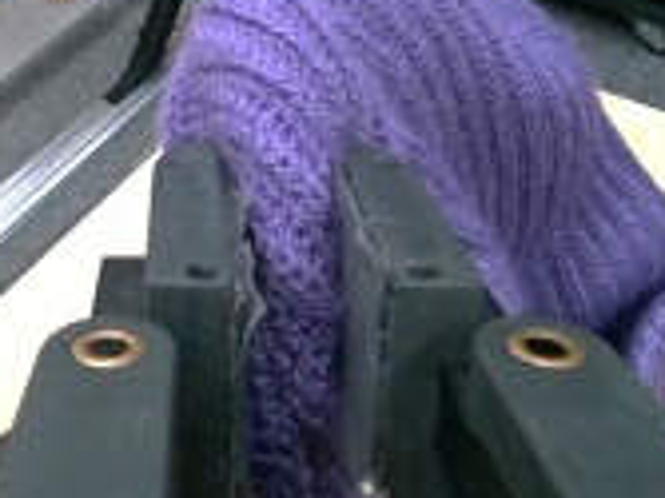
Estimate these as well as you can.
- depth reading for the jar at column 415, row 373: Can't see any jar.
- the knit at column 300, row 284 depth: 92 mm.
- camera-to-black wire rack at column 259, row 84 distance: No black wire rack visible.
